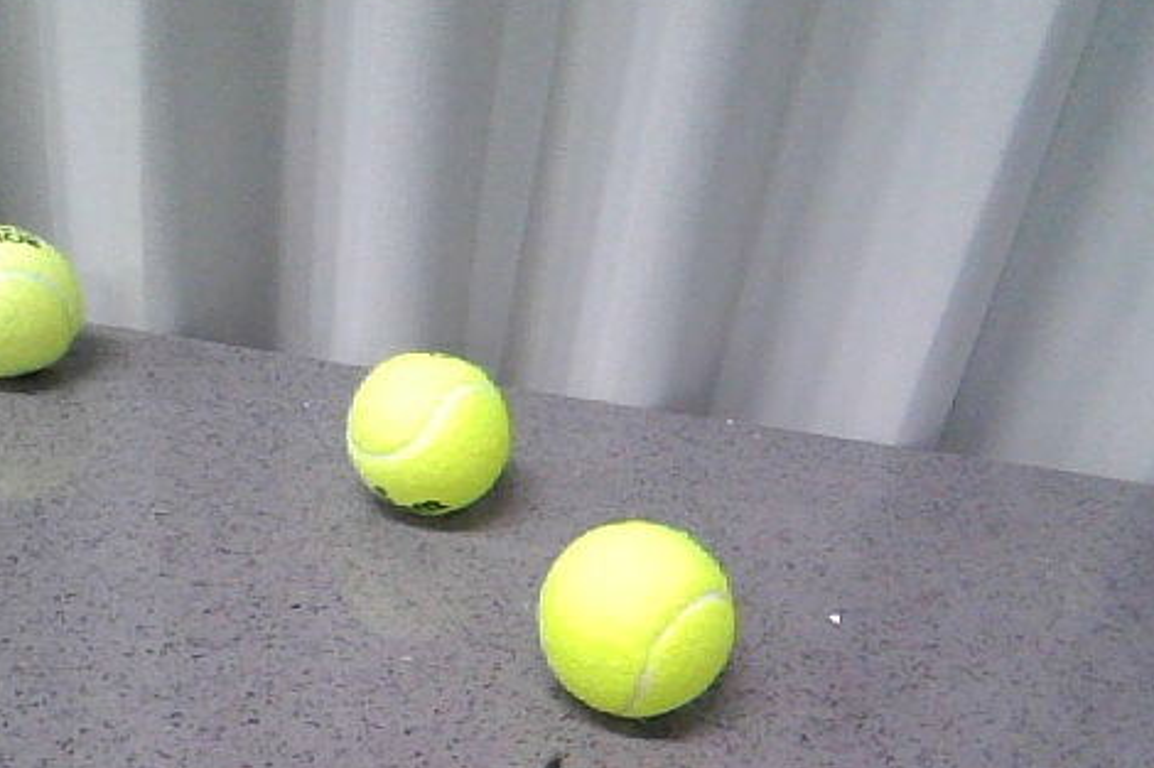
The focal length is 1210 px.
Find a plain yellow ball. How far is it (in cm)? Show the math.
Location: (634, 599)
Edges: (538, 619), (735, 619)
Size in pixels = 735 − 538 = 197 px
Actual size ≈ 6.5 cm
Distance = focal length × actual size ÷ size in pixels = 1210 × 6.5 ÷ 197 = 39.9 cm
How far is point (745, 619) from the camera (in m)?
0.48
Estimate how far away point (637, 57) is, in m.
0.55
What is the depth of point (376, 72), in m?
0.55
